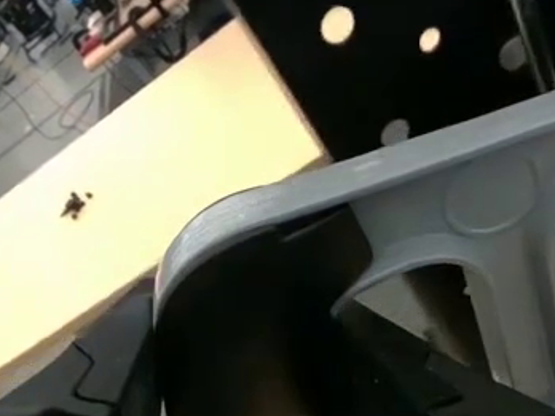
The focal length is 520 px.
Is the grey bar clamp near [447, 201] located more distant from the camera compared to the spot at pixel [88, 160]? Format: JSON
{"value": false}
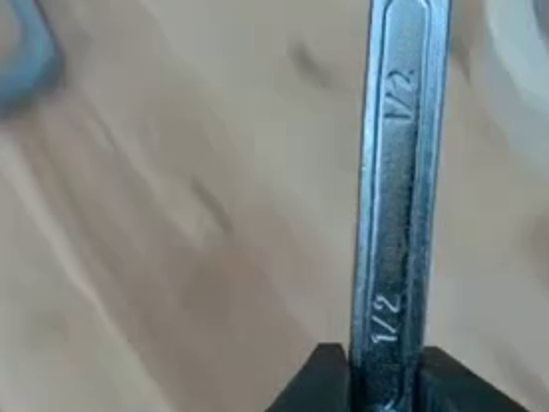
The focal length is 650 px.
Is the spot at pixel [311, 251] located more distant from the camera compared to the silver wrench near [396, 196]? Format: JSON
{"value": true}
